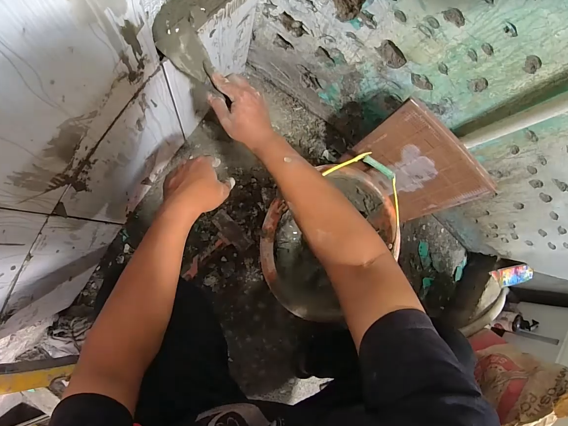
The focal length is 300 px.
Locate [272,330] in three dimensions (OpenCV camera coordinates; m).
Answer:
(-0.021, 0.293, 0.723)

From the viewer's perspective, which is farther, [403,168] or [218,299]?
[218,299]

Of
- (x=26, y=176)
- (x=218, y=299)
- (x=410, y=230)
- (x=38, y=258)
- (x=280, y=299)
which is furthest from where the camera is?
(x=410, y=230)

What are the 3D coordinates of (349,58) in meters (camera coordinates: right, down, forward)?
(0.134, -0.284, 0.507)

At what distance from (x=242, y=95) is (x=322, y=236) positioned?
0.223 m

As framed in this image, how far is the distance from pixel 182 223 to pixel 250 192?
374 millimetres

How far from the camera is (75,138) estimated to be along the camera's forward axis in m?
0.271

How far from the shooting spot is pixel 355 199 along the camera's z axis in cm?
63.8

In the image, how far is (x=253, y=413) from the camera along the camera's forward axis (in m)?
0.307

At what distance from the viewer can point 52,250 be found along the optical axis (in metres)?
0.359

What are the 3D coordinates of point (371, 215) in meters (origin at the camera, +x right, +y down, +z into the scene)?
(0.192, 0.004, 0.642)

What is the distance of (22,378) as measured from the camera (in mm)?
247

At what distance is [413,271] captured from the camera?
0.830m

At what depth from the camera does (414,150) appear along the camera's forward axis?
1.799 feet

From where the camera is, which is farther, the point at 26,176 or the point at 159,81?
the point at 159,81

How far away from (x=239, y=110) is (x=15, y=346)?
2.205ft

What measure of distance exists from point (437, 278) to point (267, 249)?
1.989 ft

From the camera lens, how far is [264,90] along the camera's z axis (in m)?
0.762

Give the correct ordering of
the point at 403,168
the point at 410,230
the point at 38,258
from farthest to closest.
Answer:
the point at 410,230, the point at 403,168, the point at 38,258

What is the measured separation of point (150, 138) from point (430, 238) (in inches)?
31.31

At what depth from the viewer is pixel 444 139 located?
0.478 m

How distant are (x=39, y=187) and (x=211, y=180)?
0.724 feet

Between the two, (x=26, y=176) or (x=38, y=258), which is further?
(x=38, y=258)
